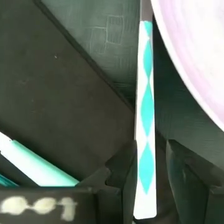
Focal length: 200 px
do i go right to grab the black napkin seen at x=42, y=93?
No
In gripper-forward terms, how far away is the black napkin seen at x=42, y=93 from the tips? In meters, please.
0.029 meters
